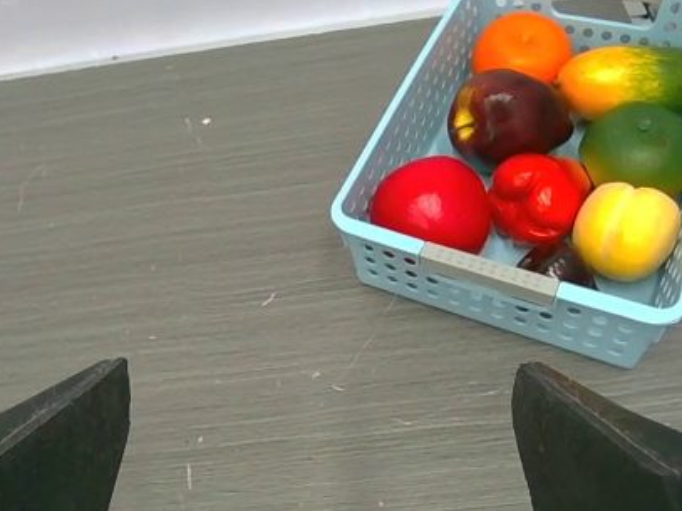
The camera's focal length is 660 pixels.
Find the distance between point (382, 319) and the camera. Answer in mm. 460 millimeters.
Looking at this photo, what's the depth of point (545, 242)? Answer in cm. About 44.4 centimeters from the camera.
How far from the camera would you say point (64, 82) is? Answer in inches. It's about 26.3 inches away.
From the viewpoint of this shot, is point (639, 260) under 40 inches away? yes
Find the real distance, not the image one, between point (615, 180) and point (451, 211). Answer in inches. ~4.9 inches
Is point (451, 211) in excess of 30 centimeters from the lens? yes
